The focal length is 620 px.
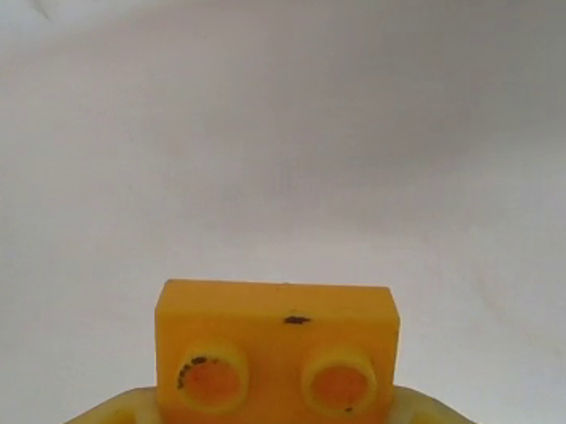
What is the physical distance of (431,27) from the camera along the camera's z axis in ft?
0.595

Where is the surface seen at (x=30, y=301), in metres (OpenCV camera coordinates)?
(-0.089, 0.032, 0.214)

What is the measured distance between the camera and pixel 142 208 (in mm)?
203

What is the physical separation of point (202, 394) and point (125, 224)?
132 mm

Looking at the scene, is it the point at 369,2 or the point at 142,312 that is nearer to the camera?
the point at 369,2

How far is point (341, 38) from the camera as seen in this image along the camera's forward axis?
0.612ft

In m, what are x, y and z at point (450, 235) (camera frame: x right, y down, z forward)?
(0.049, 0.007, 0.185)

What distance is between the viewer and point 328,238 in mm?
192

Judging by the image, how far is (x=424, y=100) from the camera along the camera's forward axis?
0.601 ft

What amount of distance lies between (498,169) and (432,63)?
0.036 m

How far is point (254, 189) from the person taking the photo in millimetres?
195

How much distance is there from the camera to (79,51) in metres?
0.204

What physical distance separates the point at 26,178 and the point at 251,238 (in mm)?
82

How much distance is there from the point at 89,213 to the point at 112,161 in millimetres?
20

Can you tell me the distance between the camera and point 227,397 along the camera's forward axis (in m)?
0.081

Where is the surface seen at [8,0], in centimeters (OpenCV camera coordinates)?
(-7.4, -5.7, 16.3)

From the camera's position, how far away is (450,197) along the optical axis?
184 millimetres

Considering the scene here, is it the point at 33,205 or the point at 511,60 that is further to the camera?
the point at 33,205

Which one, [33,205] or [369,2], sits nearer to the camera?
[369,2]

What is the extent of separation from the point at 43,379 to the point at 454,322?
0.141 meters

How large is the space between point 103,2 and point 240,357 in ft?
0.405
